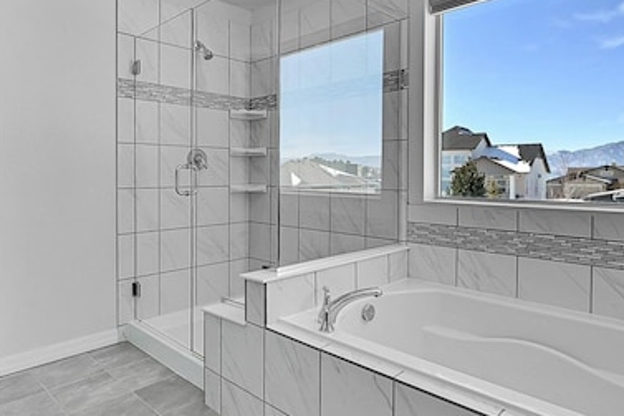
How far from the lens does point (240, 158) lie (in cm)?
248

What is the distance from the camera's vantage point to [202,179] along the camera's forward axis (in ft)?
9.02

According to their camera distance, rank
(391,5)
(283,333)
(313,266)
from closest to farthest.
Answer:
(283,333)
(313,266)
(391,5)

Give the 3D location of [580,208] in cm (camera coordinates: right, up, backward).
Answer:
(120, 1, -213)

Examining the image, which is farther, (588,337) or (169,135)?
(169,135)

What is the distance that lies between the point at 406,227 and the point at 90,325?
2.02 meters

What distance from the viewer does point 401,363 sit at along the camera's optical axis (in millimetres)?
1534

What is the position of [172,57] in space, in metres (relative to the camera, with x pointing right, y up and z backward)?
(-0.91, 0.99, -2.86)

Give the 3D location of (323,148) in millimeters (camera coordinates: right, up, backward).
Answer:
(53, 315, -2352)

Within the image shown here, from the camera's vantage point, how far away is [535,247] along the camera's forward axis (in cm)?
227

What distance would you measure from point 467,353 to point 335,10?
1.85m

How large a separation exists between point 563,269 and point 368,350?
1123 millimetres

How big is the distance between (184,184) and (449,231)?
160 cm

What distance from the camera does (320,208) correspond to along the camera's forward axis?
2.39 m

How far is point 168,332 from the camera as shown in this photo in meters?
2.81

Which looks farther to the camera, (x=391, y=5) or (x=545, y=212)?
(x=391, y=5)

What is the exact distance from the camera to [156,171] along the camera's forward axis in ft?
9.65

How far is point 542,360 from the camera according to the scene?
6.82 feet

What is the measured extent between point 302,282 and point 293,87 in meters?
0.95

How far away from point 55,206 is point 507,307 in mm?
2463

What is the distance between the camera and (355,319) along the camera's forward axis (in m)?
2.15

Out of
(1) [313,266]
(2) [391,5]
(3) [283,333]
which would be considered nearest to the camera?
(3) [283,333]

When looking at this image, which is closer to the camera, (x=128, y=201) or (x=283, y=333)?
(x=283, y=333)
